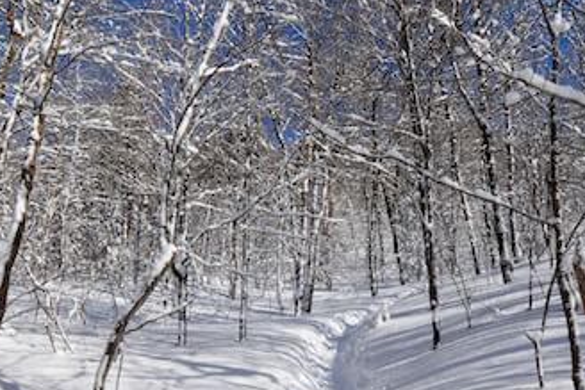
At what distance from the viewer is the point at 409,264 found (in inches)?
938

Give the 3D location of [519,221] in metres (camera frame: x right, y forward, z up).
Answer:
(11.43, 21.18, -1.39)

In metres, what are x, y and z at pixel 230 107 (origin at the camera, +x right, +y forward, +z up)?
(-0.70, 5.90, 1.04)

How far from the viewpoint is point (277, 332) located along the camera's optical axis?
10092 millimetres

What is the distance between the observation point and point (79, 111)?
23.8 ft

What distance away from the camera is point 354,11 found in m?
9.83

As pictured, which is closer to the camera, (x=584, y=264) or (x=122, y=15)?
(x=122, y=15)

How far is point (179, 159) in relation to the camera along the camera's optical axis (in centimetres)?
534

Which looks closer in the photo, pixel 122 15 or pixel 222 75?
pixel 122 15

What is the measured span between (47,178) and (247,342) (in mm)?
6055

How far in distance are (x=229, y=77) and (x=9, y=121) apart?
105 inches

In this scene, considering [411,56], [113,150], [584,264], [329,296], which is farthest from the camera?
[329,296]

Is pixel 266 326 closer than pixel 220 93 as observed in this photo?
No

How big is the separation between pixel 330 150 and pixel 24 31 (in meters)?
4.09

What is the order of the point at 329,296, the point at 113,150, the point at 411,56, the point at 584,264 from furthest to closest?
the point at 329,296
the point at 113,150
the point at 411,56
the point at 584,264

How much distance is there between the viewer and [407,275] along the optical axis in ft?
78.3

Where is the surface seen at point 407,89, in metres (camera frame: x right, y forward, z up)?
(1.80, 6.84, 1.55)

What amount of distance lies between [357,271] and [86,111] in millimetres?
25357

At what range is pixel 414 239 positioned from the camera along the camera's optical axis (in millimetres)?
19367

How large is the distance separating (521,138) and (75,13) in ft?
35.4

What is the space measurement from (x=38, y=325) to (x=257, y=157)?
6.89 meters

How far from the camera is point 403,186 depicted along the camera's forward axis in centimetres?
434

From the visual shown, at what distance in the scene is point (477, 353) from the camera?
5207 mm
